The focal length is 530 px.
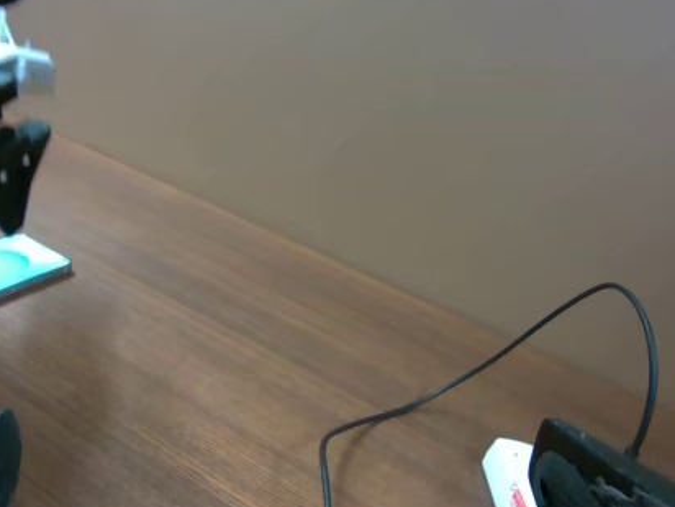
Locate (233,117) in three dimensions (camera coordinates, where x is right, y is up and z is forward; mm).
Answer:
(-130, 168, 645)

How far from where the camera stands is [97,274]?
448 mm

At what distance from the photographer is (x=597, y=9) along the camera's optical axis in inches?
20.24

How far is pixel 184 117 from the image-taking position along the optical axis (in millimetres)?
664

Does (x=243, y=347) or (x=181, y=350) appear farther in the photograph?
(x=243, y=347)

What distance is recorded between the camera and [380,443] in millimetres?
389

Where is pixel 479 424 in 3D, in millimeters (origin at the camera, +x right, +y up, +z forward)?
(115, -141, 455)

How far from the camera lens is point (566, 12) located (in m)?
0.521

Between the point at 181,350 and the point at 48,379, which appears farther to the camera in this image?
the point at 181,350

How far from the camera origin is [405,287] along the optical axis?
0.649 meters

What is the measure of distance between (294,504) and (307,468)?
1.21 inches

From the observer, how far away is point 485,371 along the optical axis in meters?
0.534

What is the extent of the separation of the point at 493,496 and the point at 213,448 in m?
0.193

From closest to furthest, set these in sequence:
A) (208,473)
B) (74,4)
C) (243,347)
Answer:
(208,473) < (243,347) < (74,4)

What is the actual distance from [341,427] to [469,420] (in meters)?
0.122

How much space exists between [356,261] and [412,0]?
0.294m

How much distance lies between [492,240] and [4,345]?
1.581ft

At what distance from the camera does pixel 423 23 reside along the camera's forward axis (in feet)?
1.826

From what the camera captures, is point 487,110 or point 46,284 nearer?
point 46,284

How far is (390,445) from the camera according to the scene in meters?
0.393

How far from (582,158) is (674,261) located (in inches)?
5.35

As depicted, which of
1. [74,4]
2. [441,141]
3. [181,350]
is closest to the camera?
[181,350]

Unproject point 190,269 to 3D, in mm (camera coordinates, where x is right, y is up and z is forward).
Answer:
(-146, -16, 514)
